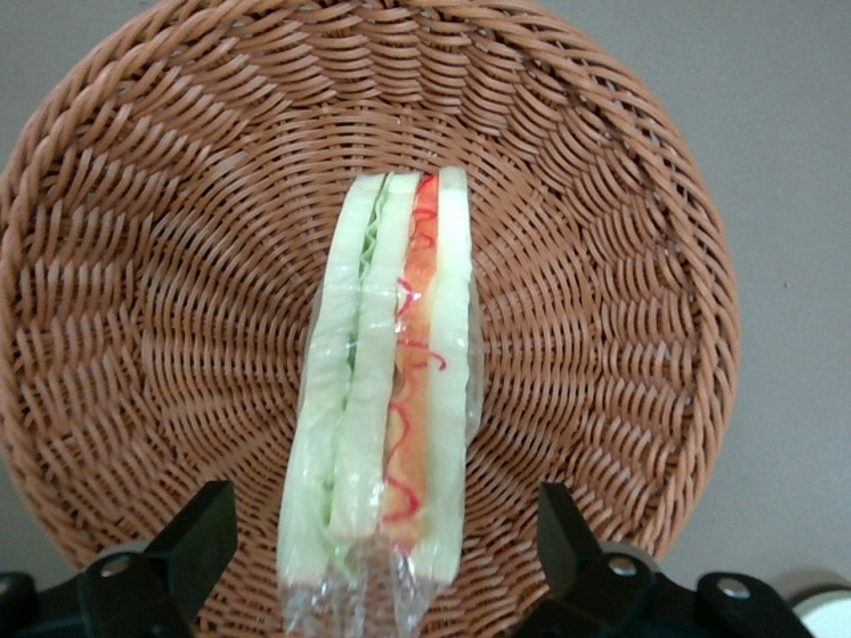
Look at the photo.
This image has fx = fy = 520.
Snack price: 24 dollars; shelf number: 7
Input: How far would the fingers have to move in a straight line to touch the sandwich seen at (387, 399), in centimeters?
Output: Around 3.6 centimeters.
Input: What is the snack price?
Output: 24 dollars
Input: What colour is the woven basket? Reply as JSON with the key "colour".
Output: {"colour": "brown"}
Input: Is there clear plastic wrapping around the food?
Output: Yes, there is.
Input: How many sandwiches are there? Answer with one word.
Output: One
